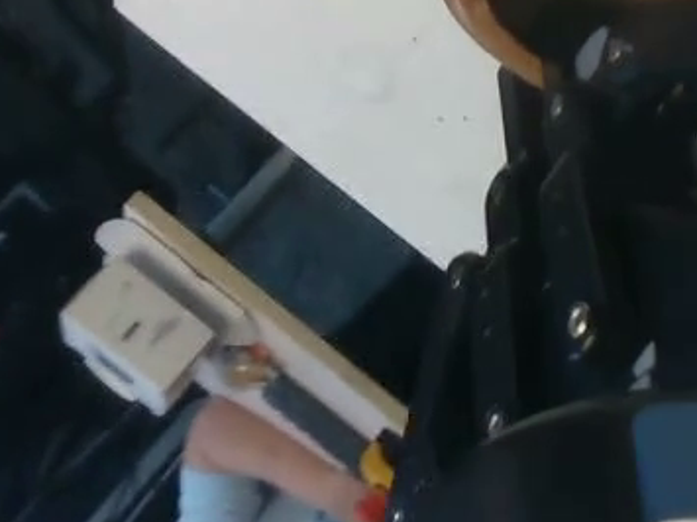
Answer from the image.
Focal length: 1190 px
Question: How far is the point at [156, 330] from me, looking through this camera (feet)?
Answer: about 4.4 ft

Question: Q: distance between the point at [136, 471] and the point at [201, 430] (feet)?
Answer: about 8.4 ft

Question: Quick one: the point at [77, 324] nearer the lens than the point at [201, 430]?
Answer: yes

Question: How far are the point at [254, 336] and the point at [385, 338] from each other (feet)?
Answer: about 1.6 ft

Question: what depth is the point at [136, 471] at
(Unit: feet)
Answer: about 14.0 ft

